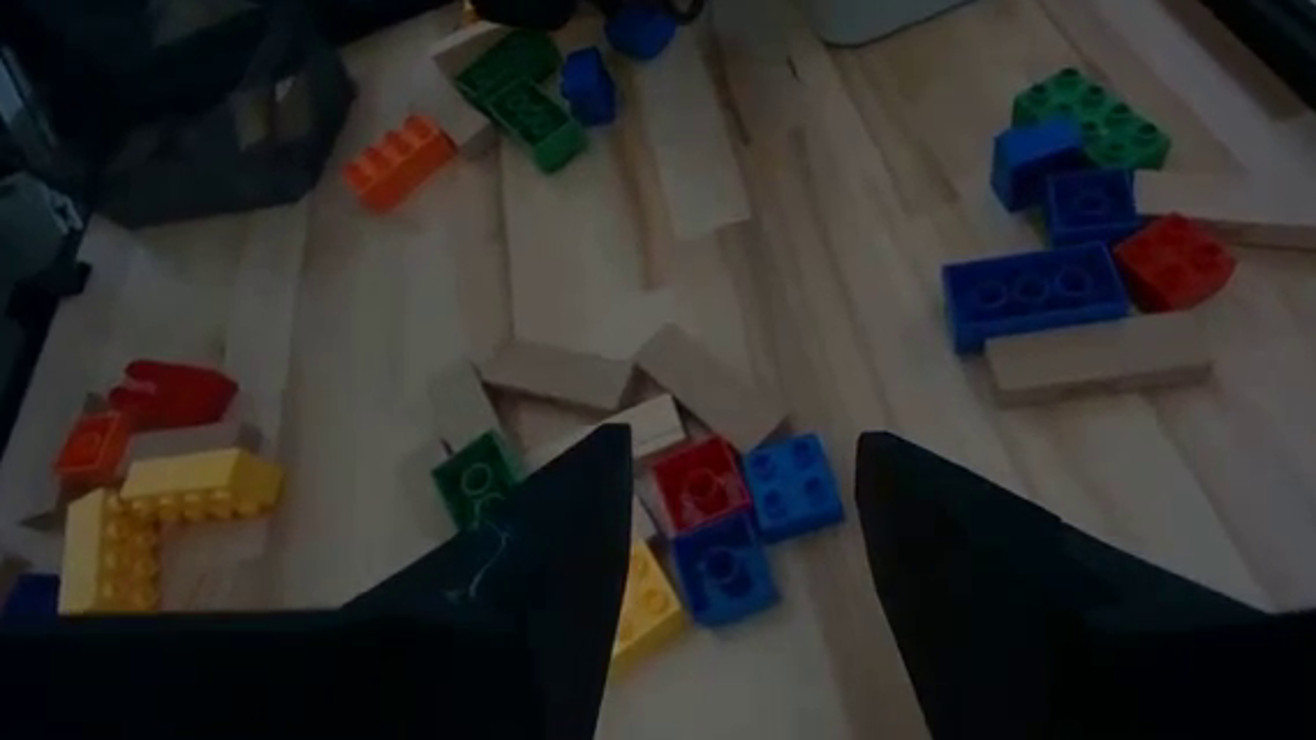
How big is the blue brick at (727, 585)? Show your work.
Real span ≈ 3.4 cm
Edge pixels: (708, 526), (738, 618)
Apparent span = √((738 − 708)² + (618 − 526)²) = 97 px
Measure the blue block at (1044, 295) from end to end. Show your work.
Real span ≈ 6.6 cm
Edge pixels: (946, 311), (1120, 284)
Apparent span = √((1120 − 946)² + (311 − 284)²) = 176 px
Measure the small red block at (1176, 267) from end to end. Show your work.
Real span ≈ 3.7 cm
Edge pixels: (1148, 224), (1200, 304)
Apparent span = √((1200 − 1148)² + (304 − 224)²) = 95 px
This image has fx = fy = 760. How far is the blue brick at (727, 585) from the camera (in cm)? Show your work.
Depth = focal length × real span / apparent span = 760 × 3.4 / 97 = 26.6 cm
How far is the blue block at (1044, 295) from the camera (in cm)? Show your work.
Depth = focal length × real span / apparent span = 760 × 6.6 / 176 = 28.5 cm
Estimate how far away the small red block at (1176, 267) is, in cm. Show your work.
Depth = focal length × real span / apparent span = 760 × 3.7 / 95 = 29.6 cm
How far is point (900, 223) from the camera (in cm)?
36.3
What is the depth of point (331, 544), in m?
0.352
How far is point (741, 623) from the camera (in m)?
0.285
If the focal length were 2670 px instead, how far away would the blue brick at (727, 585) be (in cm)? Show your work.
Depth = focal length × real span / apparent span = 2670 × 3.4 / 97 = 93.6 cm
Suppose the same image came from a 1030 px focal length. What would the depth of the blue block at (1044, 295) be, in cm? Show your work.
Depth = focal length × real span / apparent span = 1030 × 6.6 / 176 = 38.6 cm
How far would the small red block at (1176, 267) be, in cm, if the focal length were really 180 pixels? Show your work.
Depth = focal length × real span / apparent span = 180 × 3.7 / 95 = 7.0 cm
